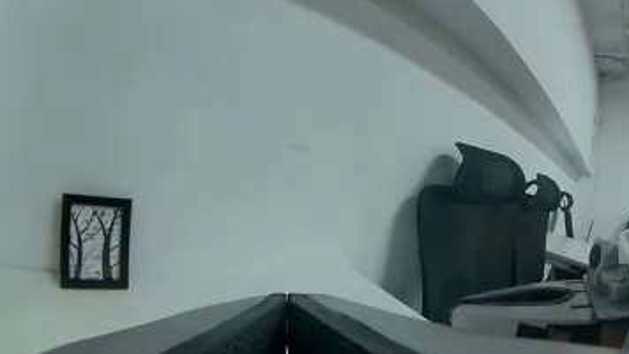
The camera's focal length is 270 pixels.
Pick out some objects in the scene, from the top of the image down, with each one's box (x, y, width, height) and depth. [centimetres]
1. black mesh office chair: [417, 143, 175, 193]; 72.1 cm
2. black framed tree picture: [60, 195, 73, 94]; 36.3 cm

